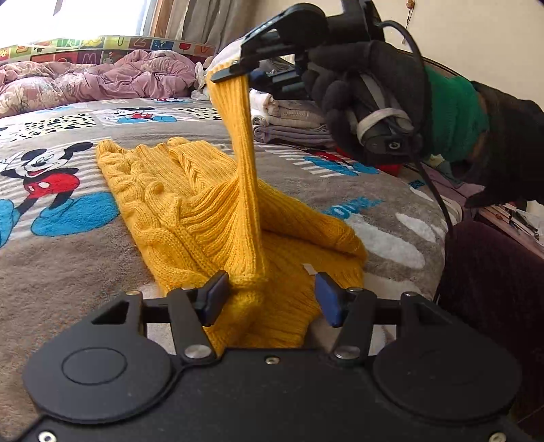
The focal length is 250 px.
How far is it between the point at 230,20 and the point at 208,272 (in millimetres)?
2092

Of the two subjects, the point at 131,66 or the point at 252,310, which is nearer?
the point at 252,310

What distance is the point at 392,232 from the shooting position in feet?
1.08

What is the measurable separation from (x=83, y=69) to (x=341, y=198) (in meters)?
1.60

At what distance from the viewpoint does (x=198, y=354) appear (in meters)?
0.06

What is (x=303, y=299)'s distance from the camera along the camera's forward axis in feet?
0.55

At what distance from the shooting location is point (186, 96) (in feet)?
4.28

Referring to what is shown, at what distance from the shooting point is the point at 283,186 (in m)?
0.38

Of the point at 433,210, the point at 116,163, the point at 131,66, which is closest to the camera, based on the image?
the point at 116,163

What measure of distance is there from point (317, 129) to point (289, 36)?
0.52 meters

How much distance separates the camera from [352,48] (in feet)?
0.51

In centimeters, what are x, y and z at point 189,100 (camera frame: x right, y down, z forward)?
(-44.8, -63.8, 120.1)

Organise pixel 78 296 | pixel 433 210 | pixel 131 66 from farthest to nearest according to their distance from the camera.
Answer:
pixel 131 66 → pixel 433 210 → pixel 78 296

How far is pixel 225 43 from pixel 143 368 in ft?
6.96

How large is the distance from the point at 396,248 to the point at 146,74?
1527mm

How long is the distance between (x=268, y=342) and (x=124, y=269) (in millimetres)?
119

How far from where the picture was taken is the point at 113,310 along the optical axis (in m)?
0.07

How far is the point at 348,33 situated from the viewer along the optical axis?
0.17 metres

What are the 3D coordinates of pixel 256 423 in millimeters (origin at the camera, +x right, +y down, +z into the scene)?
(-3, 40, 37)

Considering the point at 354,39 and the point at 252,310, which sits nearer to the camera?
the point at 252,310

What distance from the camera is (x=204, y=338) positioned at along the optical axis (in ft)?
0.21

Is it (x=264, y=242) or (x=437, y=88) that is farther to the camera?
(x=264, y=242)

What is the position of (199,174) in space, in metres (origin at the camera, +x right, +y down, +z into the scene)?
(-0.086, -0.052, 0.286)
